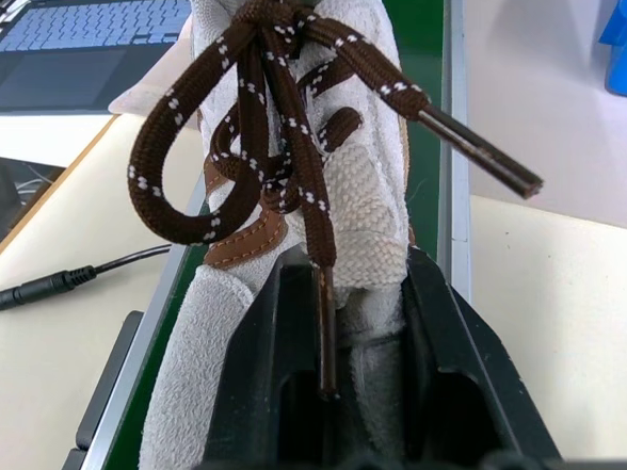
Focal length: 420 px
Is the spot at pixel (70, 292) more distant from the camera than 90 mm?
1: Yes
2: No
1
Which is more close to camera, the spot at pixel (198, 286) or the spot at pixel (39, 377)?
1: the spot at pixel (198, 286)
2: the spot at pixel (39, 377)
1
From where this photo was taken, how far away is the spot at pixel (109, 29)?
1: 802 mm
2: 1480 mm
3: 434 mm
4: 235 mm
3
